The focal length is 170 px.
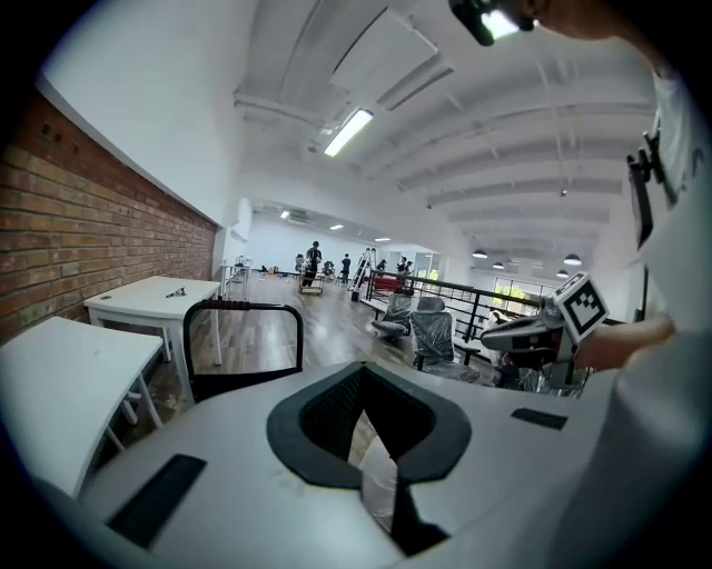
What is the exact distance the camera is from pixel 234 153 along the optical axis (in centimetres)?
187.6

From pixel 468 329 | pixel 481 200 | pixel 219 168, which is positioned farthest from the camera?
pixel 481 200

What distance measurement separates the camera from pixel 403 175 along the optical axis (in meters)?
3.843

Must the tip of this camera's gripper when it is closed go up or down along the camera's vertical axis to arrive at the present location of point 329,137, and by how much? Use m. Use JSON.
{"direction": "up", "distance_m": 2.388}

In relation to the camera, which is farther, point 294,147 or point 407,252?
point 407,252

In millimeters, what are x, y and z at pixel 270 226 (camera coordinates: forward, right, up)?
(4878, -2809, 1817)

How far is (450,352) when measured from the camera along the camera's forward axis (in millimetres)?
1619

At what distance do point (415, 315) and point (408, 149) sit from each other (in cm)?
311.8

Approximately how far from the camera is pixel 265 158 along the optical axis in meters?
2.708

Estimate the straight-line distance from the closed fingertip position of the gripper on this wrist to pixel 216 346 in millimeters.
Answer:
1701

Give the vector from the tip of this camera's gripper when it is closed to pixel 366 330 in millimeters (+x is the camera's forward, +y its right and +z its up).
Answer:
(2643, 121, -750)

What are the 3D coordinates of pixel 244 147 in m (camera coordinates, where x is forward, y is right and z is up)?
(2.265, -2.140, 2.540)

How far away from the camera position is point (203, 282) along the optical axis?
40.35 inches

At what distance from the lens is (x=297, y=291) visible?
4769 mm

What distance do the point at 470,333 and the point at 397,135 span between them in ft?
12.019

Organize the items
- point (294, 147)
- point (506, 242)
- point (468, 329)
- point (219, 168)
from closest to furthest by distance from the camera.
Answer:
point (219, 168) → point (468, 329) → point (294, 147) → point (506, 242)

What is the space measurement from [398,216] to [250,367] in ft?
15.592

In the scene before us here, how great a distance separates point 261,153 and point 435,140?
131.29 inches

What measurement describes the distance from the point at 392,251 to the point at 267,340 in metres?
4.257

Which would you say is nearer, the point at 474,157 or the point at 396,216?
the point at 474,157

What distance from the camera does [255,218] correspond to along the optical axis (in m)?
4.604

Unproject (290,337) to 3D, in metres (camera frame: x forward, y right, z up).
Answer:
(2.056, -0.887, -0.714)

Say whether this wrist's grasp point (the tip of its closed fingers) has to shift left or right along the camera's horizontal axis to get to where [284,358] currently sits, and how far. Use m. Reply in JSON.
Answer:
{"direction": "left", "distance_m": 0.775}

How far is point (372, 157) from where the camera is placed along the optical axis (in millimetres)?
3156

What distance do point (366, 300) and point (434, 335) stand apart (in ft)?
9.610

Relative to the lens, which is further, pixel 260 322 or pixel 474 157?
pixel 474 157

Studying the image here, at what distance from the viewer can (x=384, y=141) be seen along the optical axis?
8.543 ft
